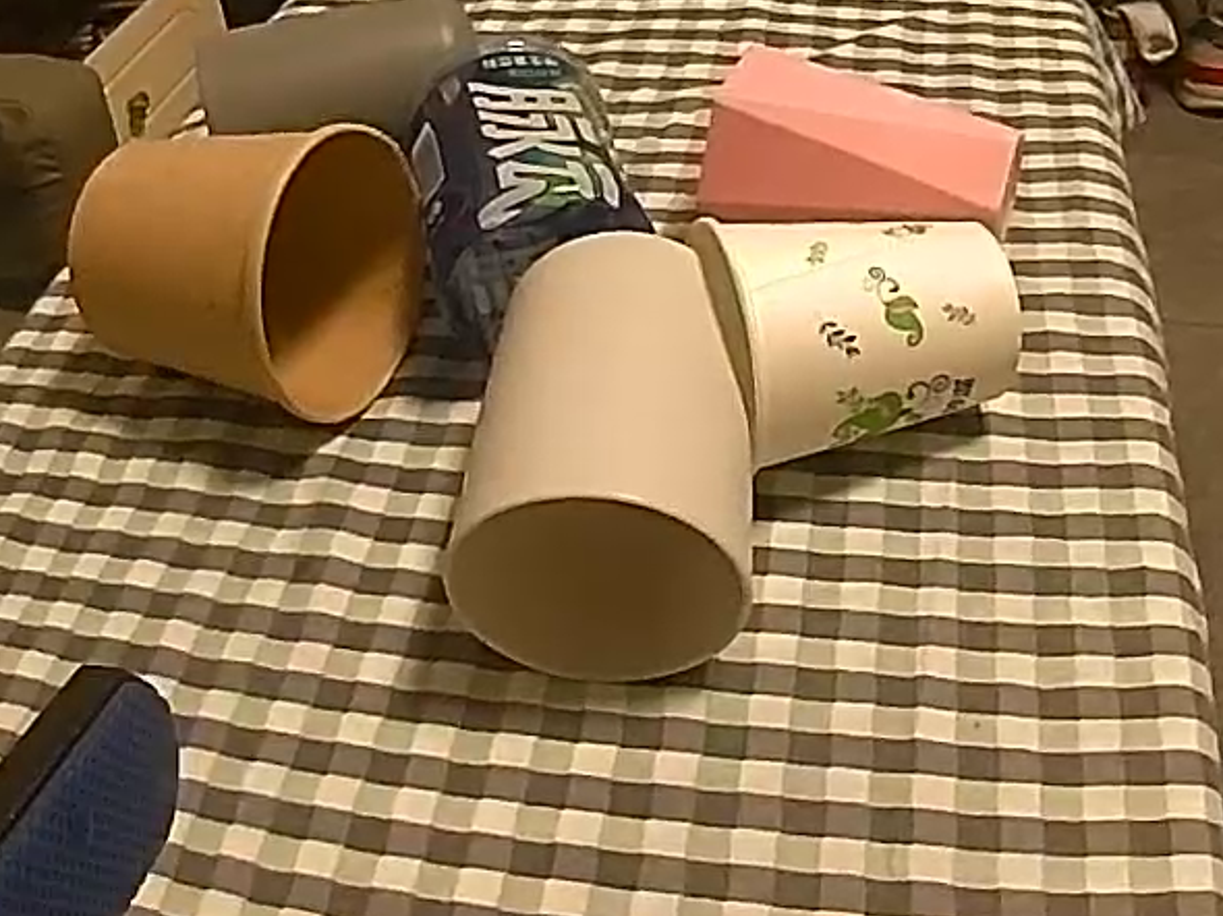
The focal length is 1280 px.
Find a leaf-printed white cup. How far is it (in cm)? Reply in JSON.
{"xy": [884, 324], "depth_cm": 32.7}
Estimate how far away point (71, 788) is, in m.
0.087
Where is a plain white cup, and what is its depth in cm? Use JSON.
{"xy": [614, 469], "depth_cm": 27.3}
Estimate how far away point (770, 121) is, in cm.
39.5
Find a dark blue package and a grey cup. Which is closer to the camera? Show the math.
Dark blue package: at (521, 179), depth: about 35.9 cm
Grey cup: at (324, 59), depth: about 43.0 cm
Comparison: 35.9 < 43.0
Answer: dark blue package
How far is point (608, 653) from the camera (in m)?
0.298
